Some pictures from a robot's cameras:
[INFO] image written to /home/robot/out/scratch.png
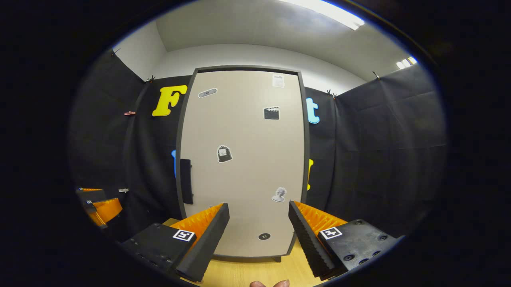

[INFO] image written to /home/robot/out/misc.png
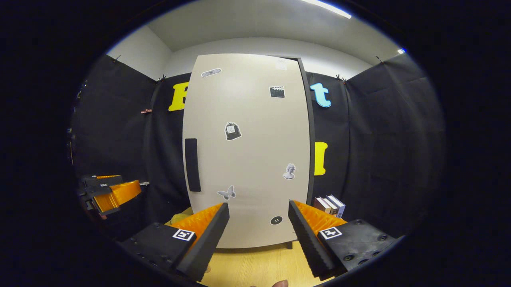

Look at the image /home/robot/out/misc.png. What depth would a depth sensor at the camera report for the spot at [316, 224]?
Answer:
Approximately 8.3 cm.
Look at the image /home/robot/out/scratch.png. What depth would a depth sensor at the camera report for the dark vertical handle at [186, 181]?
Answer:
The dark vertical handle at [186, 181] sits about 31.7 cm away.
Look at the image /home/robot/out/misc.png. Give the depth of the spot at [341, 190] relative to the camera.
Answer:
Approximately 107.1 cm.
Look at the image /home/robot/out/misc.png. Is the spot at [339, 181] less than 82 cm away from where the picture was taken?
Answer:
No
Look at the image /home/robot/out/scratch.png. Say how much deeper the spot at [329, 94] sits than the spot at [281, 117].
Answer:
Approximately 70.4 cm.
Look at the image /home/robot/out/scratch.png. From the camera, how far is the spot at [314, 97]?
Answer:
The depth is 106.3 cm.
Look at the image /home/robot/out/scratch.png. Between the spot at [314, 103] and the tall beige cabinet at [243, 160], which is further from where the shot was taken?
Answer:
That would be the spot at [314, 103].
